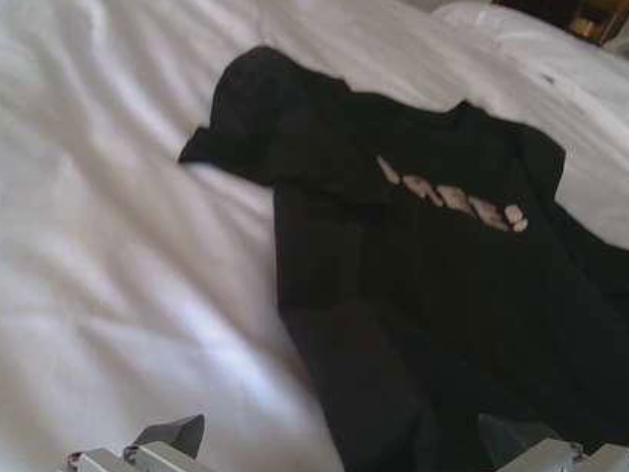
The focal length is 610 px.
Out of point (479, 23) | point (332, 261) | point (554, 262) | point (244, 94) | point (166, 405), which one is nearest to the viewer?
point (166, 405)

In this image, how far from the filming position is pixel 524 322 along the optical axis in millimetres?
444

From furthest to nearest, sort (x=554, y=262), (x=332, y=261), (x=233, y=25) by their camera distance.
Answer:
(x=233, y=25) > (x=554, y=262) > (x=332, y=261)

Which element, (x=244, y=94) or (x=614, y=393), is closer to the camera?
(x=614, y=393)

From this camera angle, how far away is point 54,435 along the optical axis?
22.7cm

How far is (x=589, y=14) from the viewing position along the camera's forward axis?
2.488 m

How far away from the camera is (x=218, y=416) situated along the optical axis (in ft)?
0.887

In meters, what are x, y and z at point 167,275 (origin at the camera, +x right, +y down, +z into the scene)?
(-0.081, 0.022, 0.333)

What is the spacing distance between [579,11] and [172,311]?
2663mm

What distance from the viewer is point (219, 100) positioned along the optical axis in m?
0.576

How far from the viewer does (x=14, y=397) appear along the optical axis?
235 mm

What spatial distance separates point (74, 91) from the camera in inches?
19.78

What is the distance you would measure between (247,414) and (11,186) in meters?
0.197

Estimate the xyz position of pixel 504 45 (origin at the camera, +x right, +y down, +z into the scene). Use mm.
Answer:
(468, -468, 1533)

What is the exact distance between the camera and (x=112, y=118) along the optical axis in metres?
0.489

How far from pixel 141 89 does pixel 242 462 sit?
39.7 cm

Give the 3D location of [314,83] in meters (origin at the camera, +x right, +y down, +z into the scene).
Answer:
(0.000, -0.163, 0.668)

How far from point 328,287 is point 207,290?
7.4 cm

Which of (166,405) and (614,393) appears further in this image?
(614,393)

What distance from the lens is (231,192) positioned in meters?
0.449

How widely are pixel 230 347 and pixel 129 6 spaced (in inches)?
22.91

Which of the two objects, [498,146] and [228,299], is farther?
[498,146]

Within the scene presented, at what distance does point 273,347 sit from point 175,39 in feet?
1.625
